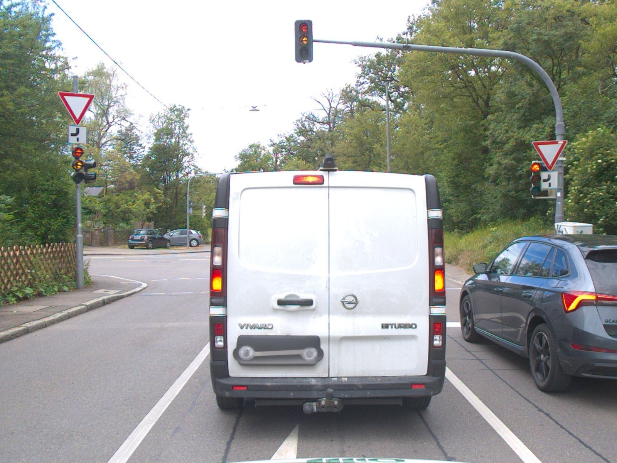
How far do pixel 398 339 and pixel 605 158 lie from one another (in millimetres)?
16644

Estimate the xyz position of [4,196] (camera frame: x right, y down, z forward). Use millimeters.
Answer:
(-7391, -815, 15338)

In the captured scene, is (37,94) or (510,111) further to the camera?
(510,111)

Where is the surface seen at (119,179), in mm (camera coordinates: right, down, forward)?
(-16437, -4296, 54584)

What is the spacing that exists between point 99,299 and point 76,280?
9.33ft

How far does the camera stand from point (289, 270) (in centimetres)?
462

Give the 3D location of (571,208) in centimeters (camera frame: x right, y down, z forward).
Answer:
(828, -68, 1939)

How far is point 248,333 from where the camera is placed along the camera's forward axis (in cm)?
461

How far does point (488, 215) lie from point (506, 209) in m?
2.34

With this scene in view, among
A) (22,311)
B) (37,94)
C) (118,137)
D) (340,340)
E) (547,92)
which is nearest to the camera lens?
(340,340)

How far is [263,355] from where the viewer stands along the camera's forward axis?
4.60 m

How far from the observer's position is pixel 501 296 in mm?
7424

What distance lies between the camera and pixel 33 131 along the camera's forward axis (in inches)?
680

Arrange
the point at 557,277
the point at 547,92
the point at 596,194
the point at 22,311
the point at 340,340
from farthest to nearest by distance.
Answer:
1. the point at 547,92
2. the point at 596,194
3. the point at 22,311
4. the point at 557,277
5. the point at 340,340

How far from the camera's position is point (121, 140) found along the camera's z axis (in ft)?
219

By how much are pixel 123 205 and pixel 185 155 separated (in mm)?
19432

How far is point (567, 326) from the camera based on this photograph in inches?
217

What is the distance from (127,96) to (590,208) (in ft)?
184

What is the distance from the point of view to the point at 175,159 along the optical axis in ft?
222

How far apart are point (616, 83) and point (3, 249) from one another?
18915 millimetres

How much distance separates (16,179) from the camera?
15164 mm

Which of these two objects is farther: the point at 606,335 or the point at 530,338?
the point at 530,338

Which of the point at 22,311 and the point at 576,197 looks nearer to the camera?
the point at 22,311
